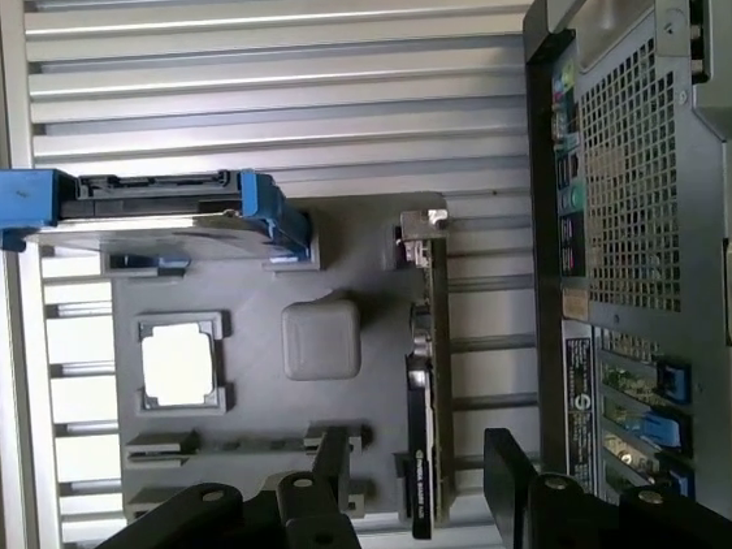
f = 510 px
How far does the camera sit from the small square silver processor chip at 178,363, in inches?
12.5
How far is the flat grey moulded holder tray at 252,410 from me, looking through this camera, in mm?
330
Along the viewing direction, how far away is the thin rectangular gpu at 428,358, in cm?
25.8
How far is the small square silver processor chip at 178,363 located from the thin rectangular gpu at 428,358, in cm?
15.9
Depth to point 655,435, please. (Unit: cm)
20.0
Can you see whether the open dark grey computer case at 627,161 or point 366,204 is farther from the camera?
point 366,204
